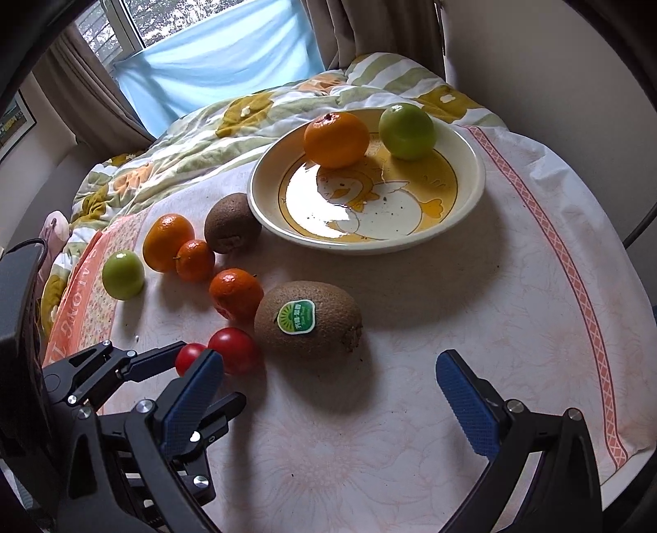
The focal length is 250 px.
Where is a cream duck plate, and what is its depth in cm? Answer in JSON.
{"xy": [468, 152], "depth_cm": 16.8}
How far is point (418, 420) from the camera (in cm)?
11.9
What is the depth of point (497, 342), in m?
0.13
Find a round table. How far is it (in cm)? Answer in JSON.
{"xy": [472, 312], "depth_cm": 14.1}
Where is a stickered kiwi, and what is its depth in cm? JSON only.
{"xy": [308, 319], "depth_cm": 12.4}
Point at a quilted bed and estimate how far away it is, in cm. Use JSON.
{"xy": [230, 123], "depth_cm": 74.7}
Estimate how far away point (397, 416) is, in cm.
12.3
